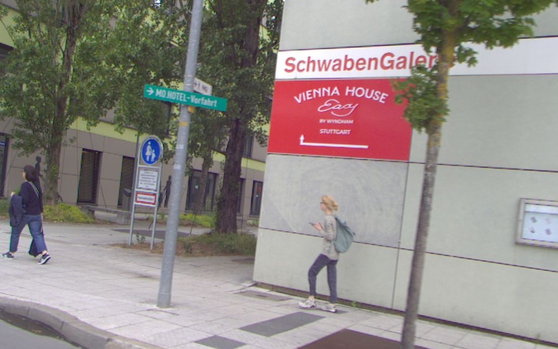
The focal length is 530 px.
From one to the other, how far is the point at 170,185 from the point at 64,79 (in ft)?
40.3

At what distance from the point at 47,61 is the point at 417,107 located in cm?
1437

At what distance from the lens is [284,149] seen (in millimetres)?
9056

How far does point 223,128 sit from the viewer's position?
15.0 m

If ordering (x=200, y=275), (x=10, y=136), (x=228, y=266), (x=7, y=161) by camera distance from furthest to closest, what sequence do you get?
(x=7, y=161) > (x=10, y=136) > (x=228, y=266) > (x=200, y=275)

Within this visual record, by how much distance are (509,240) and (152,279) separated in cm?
569

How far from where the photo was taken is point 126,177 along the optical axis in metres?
27.8

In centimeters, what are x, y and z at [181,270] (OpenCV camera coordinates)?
(-189, 177, 1013)

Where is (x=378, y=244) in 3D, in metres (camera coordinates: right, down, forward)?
(1.49, 1.02, 8.08)

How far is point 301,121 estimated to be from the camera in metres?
8.97

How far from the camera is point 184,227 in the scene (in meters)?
23.7

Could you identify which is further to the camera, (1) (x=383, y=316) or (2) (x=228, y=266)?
(2) (x=228, y=266)

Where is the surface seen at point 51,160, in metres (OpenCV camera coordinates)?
(-7.94, -0.47, 18.29)

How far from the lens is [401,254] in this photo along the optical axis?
7909mm

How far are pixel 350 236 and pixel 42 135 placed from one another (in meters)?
14.4

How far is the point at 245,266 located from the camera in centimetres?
1205

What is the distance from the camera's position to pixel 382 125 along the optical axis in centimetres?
823

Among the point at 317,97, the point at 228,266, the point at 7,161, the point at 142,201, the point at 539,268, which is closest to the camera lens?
the point at 539,268

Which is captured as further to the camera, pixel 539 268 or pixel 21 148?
pixel 21 148

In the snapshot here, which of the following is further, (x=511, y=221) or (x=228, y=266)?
(x=228, y=266)

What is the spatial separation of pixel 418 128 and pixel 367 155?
10.3 ft

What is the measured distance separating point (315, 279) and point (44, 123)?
13899 mm

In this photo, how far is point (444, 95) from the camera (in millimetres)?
5211
